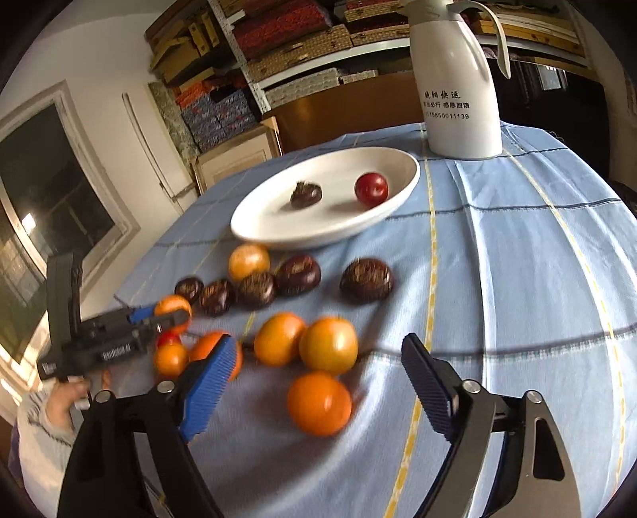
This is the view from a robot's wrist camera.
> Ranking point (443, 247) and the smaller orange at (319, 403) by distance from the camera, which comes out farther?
Farther: point (443, 247)
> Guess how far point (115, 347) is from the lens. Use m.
Close to 0.137 m.
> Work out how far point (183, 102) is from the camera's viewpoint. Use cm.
Depth: 116.6 cm.
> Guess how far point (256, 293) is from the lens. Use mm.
Depth: 214 mm.
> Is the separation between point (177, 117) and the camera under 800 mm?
no
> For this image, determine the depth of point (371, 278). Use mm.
I'd say 180 mm.
